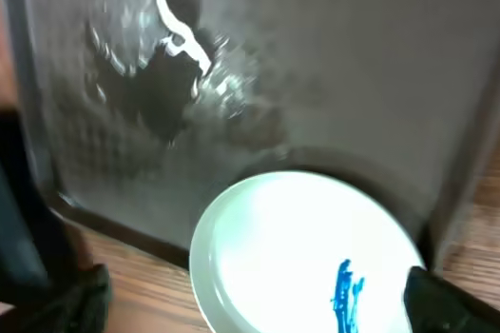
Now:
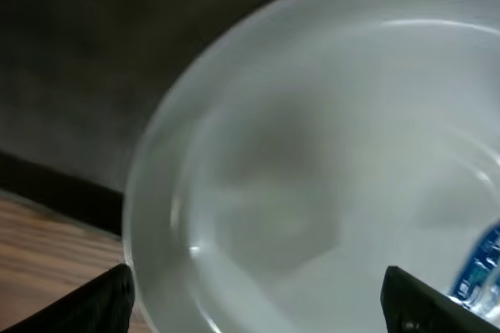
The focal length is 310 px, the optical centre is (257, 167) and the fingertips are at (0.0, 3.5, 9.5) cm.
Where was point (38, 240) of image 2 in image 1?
[152, 276]
